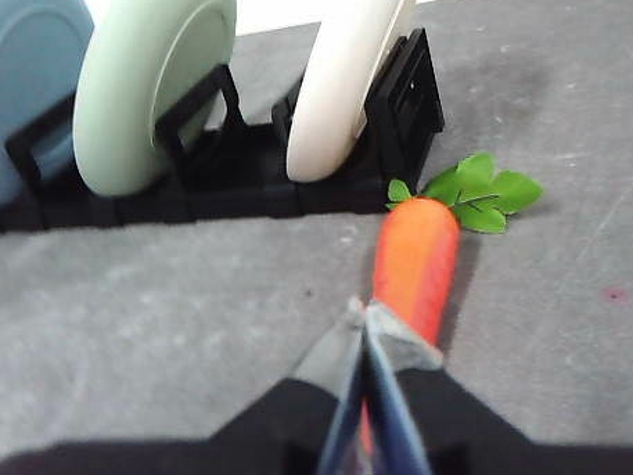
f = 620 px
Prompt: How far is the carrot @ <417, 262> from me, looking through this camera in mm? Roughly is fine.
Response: Estimated at 298 mm.

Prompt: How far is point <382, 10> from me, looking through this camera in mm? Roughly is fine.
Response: Estimated at 312 mm.

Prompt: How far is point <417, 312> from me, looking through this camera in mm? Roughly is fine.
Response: Estimated at 280 mm.

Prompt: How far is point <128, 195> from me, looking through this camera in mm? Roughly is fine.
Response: Estimated at 467 mm.

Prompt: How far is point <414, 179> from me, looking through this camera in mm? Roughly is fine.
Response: Estimated at 407 mm.

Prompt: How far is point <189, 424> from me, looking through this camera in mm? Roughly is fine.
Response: Estimated at 305 mm.

